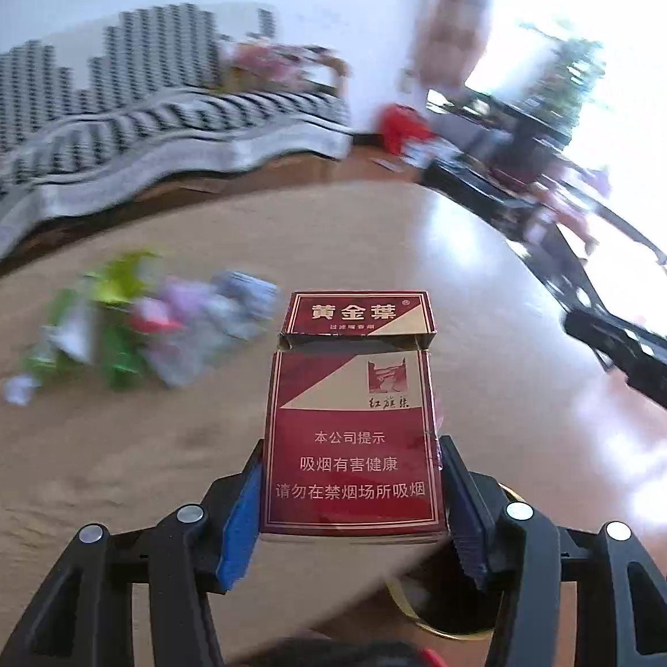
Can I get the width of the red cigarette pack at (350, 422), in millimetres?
54 millimetres
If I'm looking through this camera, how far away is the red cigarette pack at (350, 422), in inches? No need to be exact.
4 inches
